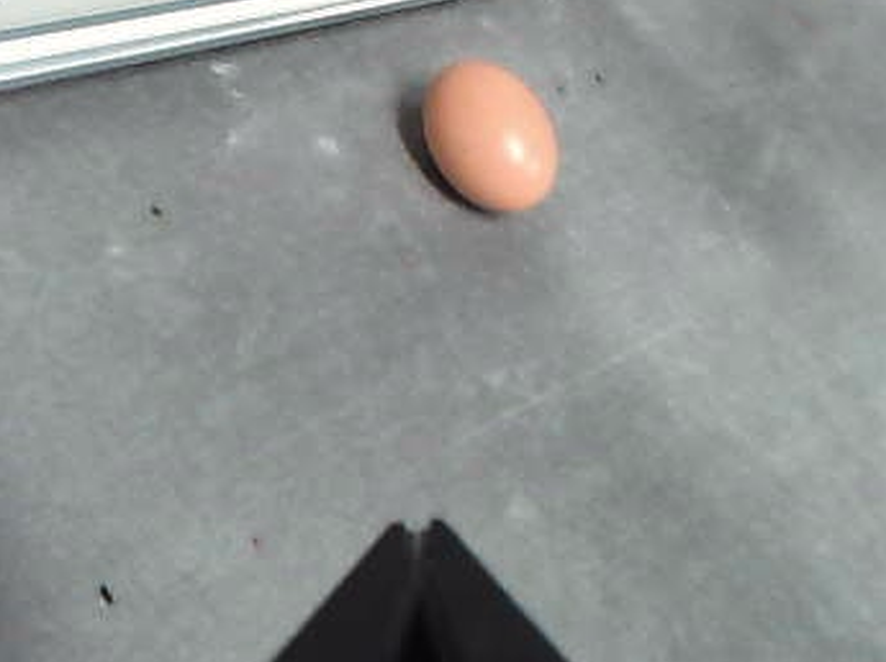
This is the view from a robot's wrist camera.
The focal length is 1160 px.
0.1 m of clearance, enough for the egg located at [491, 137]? yes
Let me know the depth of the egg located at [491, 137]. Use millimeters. 409 mm
